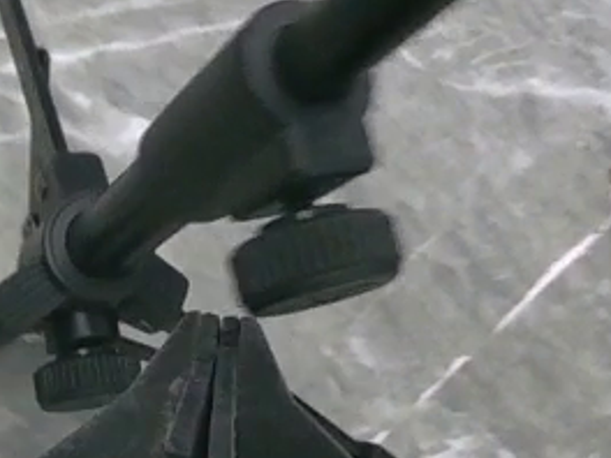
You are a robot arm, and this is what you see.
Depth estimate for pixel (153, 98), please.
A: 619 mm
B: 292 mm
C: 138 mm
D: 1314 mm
B

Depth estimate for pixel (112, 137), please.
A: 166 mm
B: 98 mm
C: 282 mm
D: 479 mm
C

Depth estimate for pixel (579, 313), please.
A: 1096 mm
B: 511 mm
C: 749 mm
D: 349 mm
D

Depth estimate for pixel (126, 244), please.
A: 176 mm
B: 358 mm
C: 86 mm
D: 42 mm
A

